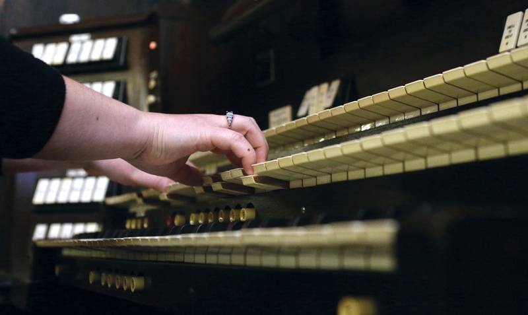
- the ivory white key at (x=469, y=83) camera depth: 0.792 meters
